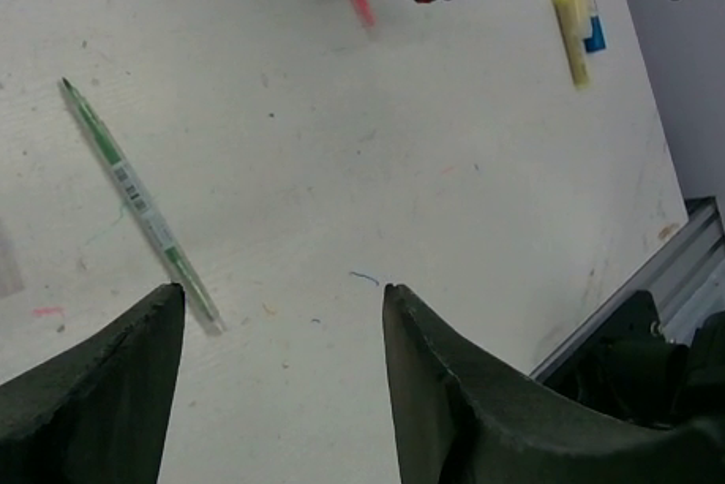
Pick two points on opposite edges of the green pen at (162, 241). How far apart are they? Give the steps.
Real size ≈ 14.7 cm
Edge pixels: (62, 79), (219, 333)
Apparent size = sqrt((219 - 62)^2 + (333 - 79)^2) = 299 px
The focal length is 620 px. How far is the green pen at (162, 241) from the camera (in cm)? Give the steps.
Distance from the camera = focal length * real size / apparent size = 620 * 14.7 / 299 = 30.5 cm
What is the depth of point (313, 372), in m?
0.35
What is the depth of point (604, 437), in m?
0.06
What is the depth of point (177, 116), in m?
0.32
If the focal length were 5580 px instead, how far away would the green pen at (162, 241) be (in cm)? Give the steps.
Distance from the camera = focal length * real size / apparent size = 5580 * 14.7 / 299 = 274.3 cm
